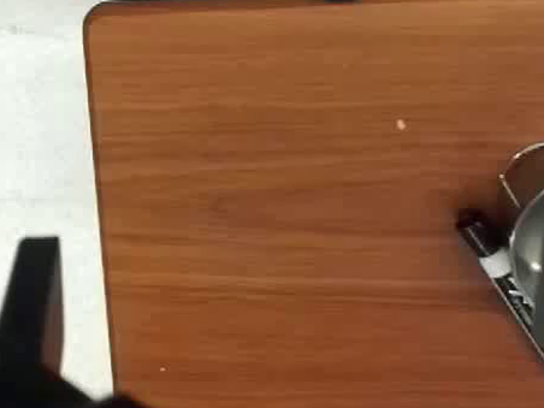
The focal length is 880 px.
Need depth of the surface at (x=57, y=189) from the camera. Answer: About 151.2 cm from the camera.
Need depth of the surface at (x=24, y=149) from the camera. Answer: About 149.2 cm from the camera.
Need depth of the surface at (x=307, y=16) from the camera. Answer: About 53.6 cm from the camera.
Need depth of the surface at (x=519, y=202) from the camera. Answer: About 51.3 cm from the camera.
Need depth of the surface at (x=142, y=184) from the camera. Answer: About 58.0 cm from the camera.
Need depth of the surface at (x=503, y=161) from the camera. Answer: About 55.4 cm from the camera.
